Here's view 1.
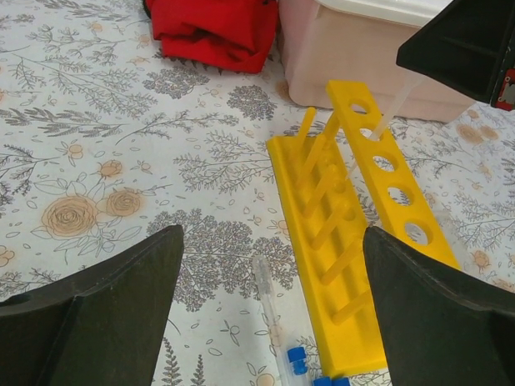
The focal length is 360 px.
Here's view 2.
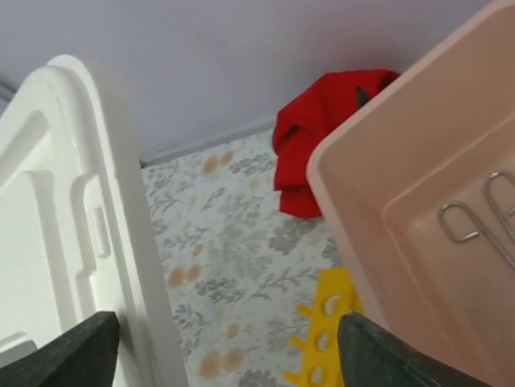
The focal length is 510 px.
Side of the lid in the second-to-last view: right.
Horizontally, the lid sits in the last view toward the left.
